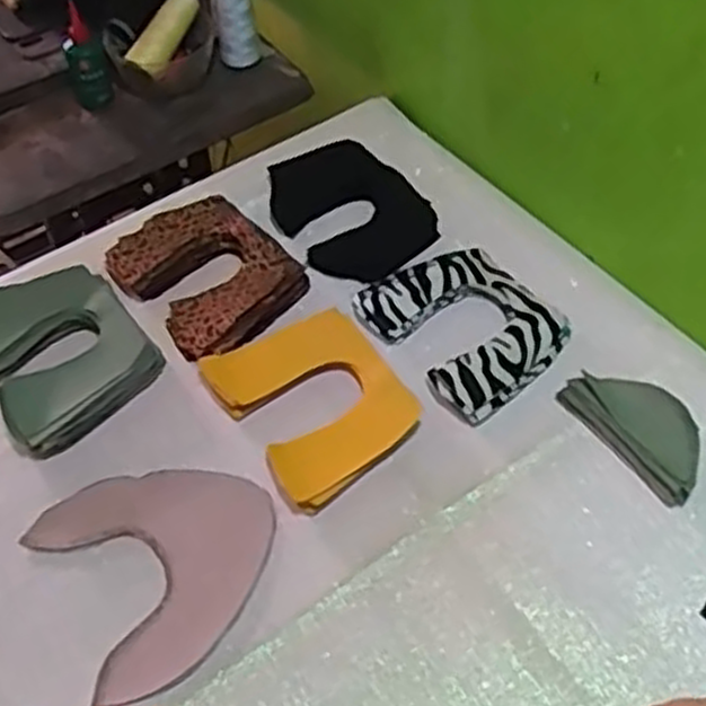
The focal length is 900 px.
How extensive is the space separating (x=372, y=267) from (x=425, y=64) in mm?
224

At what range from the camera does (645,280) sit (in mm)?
784

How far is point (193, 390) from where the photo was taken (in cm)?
74.1

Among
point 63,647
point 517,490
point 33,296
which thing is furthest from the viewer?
point 33,296

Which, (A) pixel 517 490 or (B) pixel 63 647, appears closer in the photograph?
(B) pixel 63 647

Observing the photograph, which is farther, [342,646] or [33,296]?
[33,296]

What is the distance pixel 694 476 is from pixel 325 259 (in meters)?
0.36

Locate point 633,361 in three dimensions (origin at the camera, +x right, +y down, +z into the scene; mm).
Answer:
(229, 6, 758)

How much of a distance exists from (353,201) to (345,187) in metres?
0.02

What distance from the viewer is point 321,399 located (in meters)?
0.72

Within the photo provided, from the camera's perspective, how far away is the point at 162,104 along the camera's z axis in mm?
996

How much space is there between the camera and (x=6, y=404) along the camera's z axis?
0.69 m

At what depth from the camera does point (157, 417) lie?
0.73m

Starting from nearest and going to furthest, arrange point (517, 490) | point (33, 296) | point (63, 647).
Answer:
point (63, 647) < point (517, 490) < point (33, 296)

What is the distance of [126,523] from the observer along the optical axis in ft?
2.18

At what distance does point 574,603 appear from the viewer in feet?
2.06

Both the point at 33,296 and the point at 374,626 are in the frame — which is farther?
the point at 33,296

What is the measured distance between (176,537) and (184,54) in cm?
58.0

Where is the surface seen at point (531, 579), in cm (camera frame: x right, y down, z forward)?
(12.2, 15.6, 63.9)

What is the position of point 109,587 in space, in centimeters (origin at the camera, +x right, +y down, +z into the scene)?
(-17.3, 16.6, 63.5)

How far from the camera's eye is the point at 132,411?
73.2cm

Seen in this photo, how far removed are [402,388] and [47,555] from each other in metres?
0.30

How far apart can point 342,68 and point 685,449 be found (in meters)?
0.56
